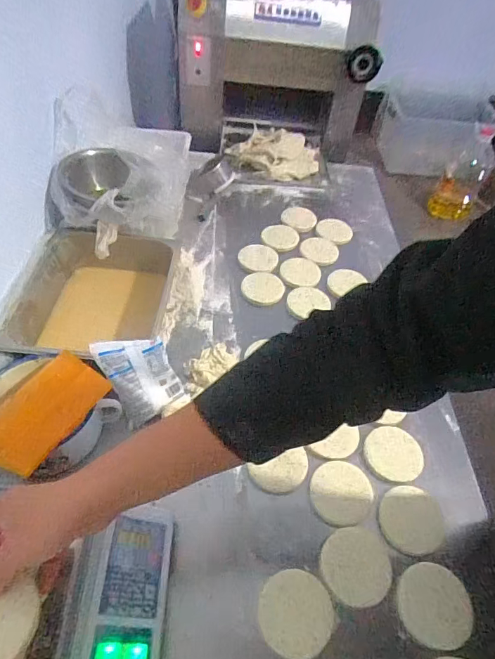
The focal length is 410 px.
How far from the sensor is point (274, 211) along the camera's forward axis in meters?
1.196

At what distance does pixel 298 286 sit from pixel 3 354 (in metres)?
0.609

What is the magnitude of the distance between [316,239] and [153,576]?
835 millimetres

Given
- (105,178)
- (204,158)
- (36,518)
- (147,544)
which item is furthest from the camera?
(204,158)

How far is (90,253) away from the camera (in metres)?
0.925

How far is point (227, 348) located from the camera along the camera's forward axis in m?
0.830

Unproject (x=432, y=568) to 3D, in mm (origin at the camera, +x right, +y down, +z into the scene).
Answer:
(270, 349, 591)

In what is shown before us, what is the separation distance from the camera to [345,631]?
0.544 meters

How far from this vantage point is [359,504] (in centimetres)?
63.7

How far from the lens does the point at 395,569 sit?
590 mm

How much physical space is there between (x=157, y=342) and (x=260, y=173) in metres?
0.760

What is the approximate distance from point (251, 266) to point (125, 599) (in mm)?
694

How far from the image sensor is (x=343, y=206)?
3.994ft

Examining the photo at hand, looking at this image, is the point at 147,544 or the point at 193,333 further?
the point at 193,333

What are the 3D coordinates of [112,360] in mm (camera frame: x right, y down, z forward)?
(-217, 49, 649)

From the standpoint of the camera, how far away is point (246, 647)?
2.957ft

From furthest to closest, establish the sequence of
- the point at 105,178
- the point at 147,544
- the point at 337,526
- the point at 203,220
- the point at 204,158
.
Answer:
the point at 204,158 > the point at 203,220 > the point at 105,178 > the point at 337,526 > the point at 147,544

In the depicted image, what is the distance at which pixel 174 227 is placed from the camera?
100.2 centimetres

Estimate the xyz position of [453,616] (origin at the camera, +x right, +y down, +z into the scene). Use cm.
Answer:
(28.2, 39.4, 55.7)

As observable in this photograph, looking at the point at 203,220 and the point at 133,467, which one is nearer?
the point at 133,467

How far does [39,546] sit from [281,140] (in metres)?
1.315

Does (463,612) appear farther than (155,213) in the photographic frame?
No

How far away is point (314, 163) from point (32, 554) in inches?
51.58
